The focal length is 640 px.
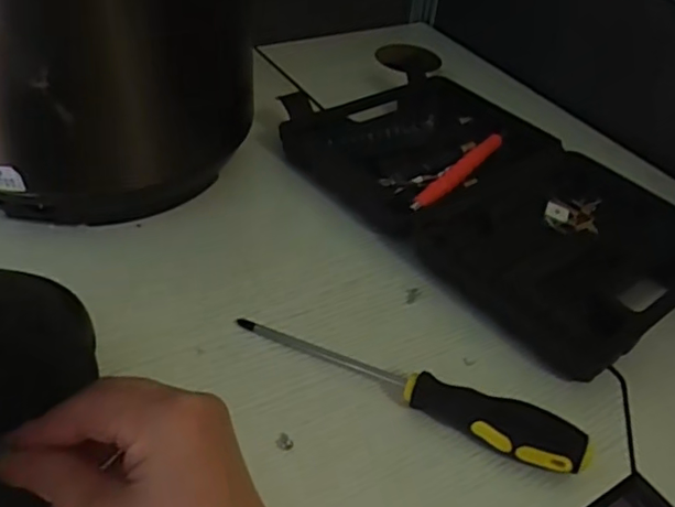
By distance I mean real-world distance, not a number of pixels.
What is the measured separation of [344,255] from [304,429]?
0.156m

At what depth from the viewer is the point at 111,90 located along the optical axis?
466mm

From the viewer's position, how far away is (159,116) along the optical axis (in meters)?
0.489

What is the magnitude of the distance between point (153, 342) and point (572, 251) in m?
0.306

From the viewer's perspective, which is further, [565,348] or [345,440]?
[565,348]

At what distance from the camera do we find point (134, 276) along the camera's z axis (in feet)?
1.470

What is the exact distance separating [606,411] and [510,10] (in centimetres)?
64.3

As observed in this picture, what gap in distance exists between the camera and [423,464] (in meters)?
0.350

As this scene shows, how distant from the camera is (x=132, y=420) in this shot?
0.759 feet

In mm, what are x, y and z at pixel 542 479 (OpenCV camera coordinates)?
(113, 125, 345)

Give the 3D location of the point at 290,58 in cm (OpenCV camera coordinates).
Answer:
(-5.3, -22.0, 72.3)

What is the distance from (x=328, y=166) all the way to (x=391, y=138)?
6.2cm

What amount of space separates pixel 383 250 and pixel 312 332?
0.103m

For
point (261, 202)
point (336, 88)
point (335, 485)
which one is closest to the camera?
point (335, 485)

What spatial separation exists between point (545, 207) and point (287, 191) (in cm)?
21.7

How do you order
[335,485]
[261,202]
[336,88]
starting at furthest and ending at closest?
[336,88] → [261,202] → [335,485]

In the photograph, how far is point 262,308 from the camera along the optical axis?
43.3cm

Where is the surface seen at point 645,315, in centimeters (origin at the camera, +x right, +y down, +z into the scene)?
(20.8, 4.2, 41.9)

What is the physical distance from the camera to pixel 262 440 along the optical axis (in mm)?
355

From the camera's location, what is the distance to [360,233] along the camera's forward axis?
50.1 centimetres

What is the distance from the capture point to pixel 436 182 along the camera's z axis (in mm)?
521

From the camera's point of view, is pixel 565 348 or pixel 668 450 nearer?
pixel 668 450
